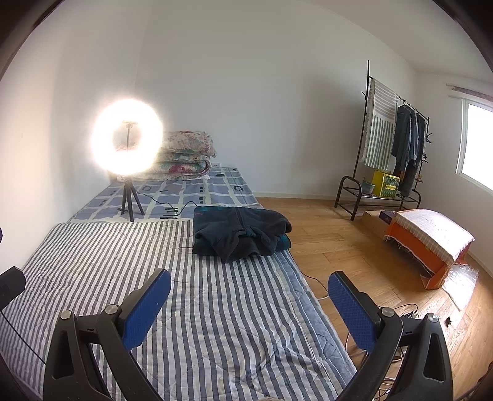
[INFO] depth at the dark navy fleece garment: 579 mm.
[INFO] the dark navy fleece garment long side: 306 mm.
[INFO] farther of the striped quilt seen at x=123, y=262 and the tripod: The tripod.
